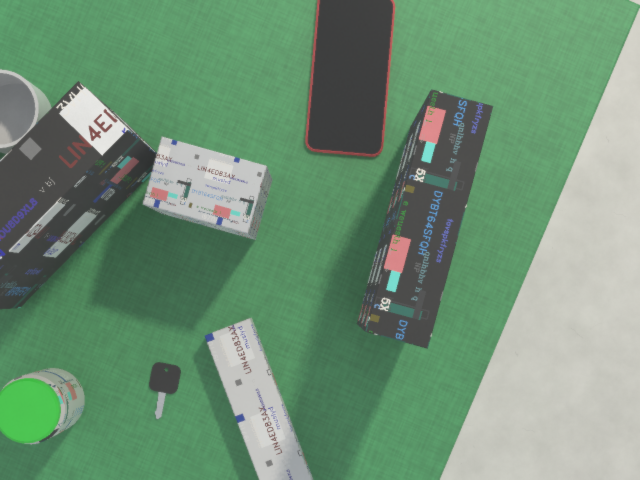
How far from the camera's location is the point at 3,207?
120.8 centimetres

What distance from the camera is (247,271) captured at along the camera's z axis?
1.490 meters

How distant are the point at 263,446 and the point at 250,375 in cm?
6.6

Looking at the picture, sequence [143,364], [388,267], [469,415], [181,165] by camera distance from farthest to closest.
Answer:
1. [469,415]
2. [143,364]
3. [181,165]
4. [388,267]

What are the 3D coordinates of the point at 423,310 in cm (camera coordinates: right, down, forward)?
(8.0, 5.4, 121.0)

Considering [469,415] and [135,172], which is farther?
[469,415]

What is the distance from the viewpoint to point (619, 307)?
217.9cm

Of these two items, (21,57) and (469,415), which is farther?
(469,415)

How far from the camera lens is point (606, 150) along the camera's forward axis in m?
2.186

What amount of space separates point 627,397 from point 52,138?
1.191m

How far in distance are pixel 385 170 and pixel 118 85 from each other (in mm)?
266

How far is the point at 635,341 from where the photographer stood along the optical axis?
2177mm

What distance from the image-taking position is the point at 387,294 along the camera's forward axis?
121.0 centimetres

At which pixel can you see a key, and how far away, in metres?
(164, 382), 1.483 metres

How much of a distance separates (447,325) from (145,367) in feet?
0.946

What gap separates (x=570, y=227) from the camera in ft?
7.160

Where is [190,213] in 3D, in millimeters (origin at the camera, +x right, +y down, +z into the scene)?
(-109, -22, 1326)

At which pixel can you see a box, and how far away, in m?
[208, 188], 1.327 m

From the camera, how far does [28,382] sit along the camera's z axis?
4.417 ft
